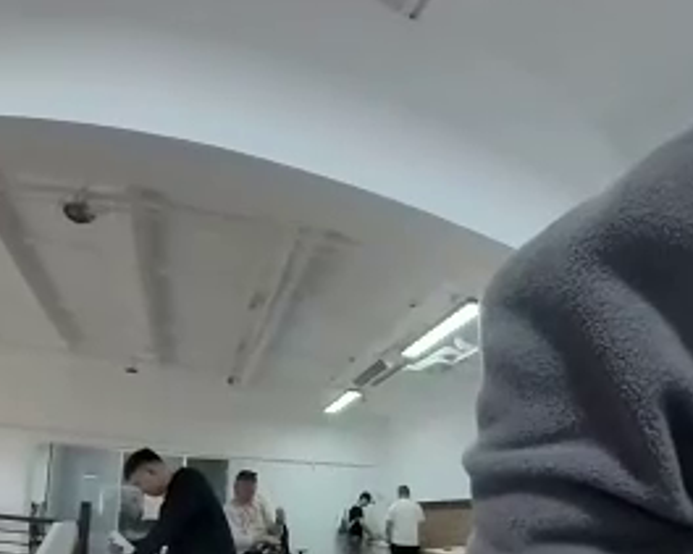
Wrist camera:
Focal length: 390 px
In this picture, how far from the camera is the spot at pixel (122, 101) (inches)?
40.7 inches
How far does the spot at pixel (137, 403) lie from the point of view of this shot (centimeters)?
590.1 centimeters
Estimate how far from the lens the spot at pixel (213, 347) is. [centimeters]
555.2 centimeters
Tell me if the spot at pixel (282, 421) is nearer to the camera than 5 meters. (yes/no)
no
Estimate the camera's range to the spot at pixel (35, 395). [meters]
5.473 meters
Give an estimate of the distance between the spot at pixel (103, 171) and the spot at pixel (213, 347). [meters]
4.773 meters
